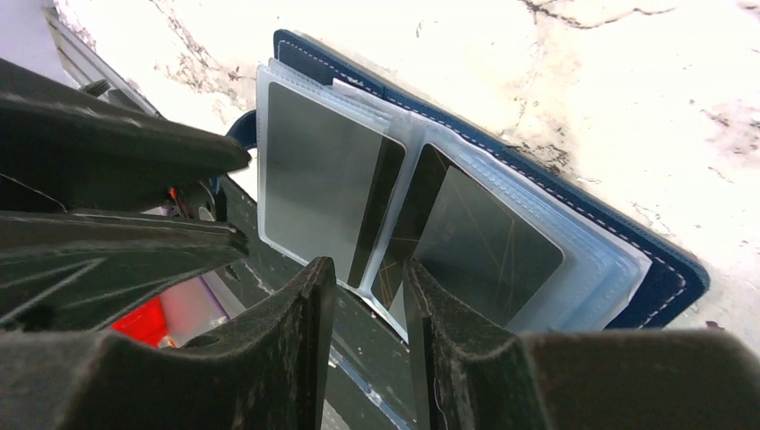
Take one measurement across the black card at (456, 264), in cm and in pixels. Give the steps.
Real size ≈ 5.1 cm
Opposite edges: (399, 218), (515, 312)
Size in the image = √((515 − 399)² + (312 − 218)²) = 149 px
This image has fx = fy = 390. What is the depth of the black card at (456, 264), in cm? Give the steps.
Depth = focal length × real size / size in the image = 390 × 5.1 / 149 = 13.3 cm
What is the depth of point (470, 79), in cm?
11.2
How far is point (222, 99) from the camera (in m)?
0.22
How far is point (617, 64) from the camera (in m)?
0.09
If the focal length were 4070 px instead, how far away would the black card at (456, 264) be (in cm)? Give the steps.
Depth = focal length × real size / size in the image = 4070 × 5.1 / 149 = 139.3 cm
